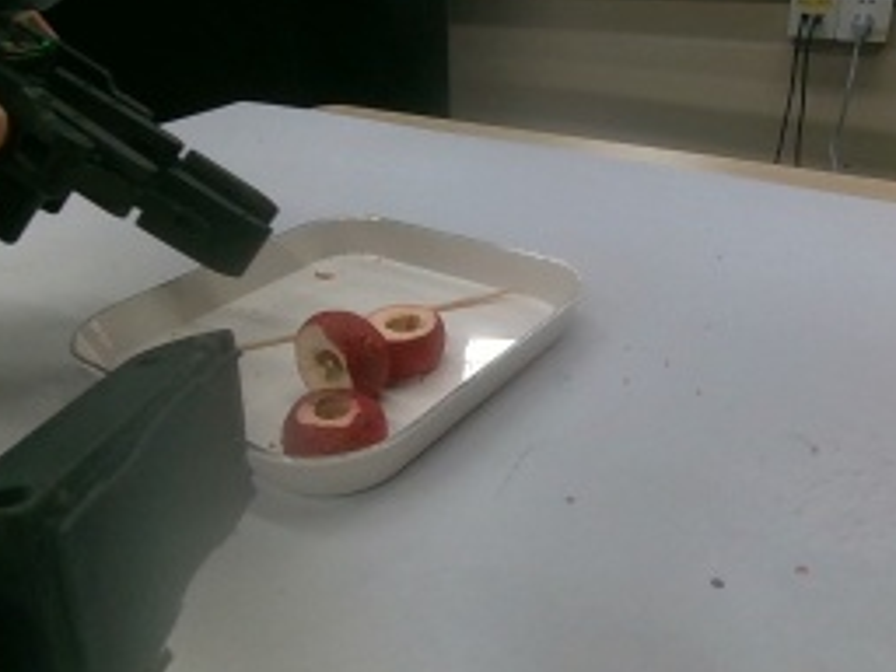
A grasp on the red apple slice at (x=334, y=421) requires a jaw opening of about 28 millimetres.
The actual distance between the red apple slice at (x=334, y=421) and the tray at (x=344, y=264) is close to 155 millimetres.
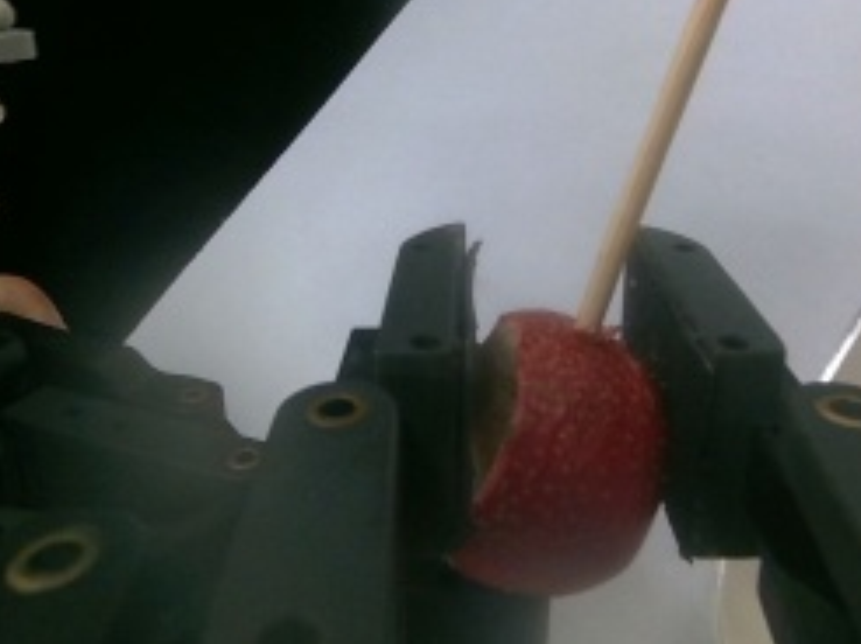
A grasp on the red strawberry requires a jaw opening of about 20 millimetres.
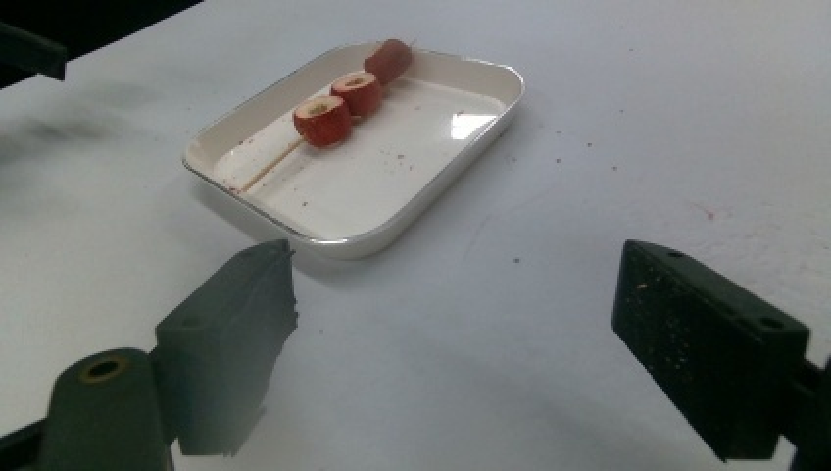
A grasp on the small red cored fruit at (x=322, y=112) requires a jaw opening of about 29 millimetres.
